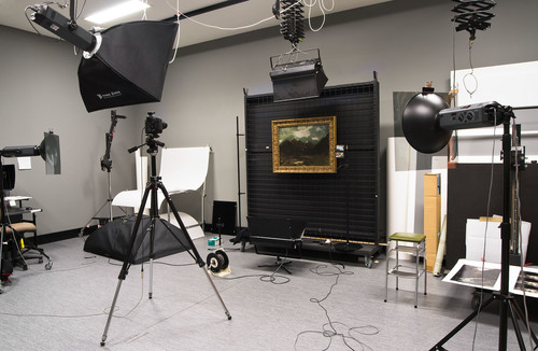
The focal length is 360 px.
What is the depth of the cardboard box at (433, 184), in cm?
390.4
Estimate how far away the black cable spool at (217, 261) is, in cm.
379.5
